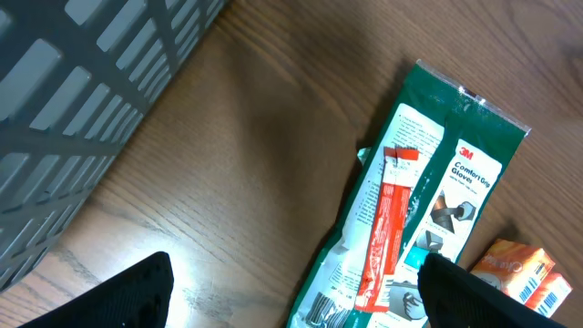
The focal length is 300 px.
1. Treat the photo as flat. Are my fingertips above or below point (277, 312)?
In the photo, the fingertips are above point (277, 312).
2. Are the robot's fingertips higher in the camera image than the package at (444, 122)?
No.
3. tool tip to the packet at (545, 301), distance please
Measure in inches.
Something like 12.7 inches.
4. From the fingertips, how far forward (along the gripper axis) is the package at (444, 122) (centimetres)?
19.4 centimetres more.
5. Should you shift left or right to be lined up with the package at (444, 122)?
right
